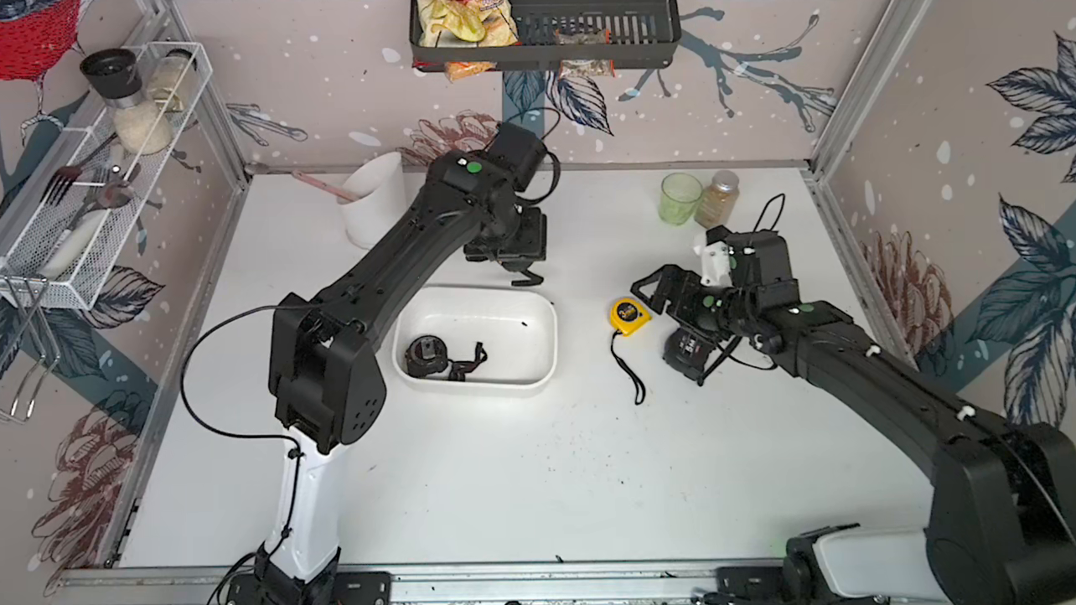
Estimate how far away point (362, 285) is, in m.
0.54
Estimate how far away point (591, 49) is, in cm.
92.4
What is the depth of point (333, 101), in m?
1.17
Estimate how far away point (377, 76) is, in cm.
112.8
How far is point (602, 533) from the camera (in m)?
0.82
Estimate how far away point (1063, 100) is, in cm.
73.2
